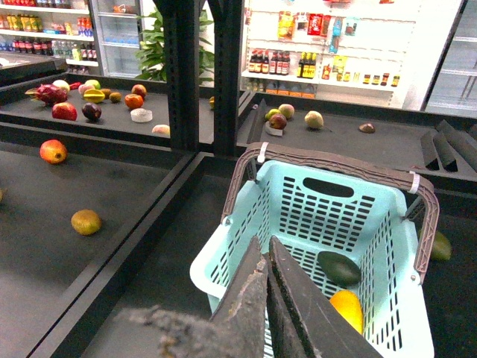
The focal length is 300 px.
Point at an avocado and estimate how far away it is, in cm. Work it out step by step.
Position in the image: (338, 268)
Edge pixels: (319, 253), (357, 282)
Apparent size = sqrt((357 - 319)^2 + (282 - 253)^2) = 48 px
Real size ≈ 9.3 cm
Depth = focal length * real size / apparent size = 300 * 9.3 / 48 = 58.1 cm
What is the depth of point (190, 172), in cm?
86.6
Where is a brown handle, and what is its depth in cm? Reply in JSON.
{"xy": [332, 162], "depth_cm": 42.1}
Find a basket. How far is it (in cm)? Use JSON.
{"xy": [317, 210], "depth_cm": 65.7}
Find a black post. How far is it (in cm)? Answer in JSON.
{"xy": [179, 14], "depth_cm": 78.3}
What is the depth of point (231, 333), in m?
0.062
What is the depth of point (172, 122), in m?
0.925
